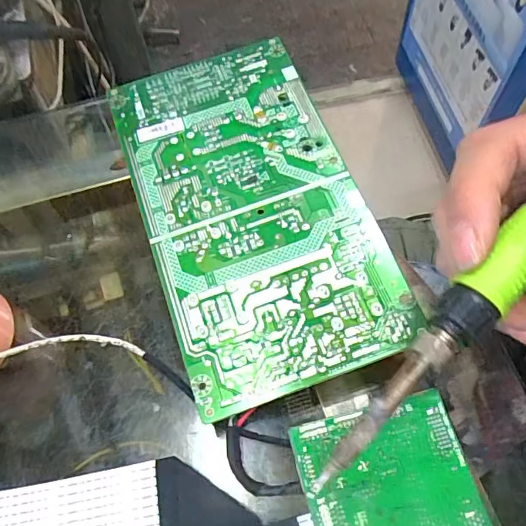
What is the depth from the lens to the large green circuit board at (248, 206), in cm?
25.9
